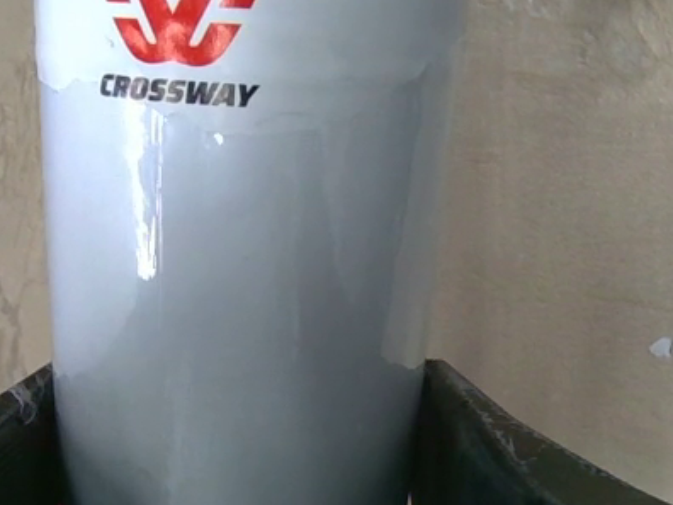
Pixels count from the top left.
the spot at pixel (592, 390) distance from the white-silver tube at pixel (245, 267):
14.4 cm
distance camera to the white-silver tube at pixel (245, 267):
9.5 cm
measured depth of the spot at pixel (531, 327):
21.7 cm
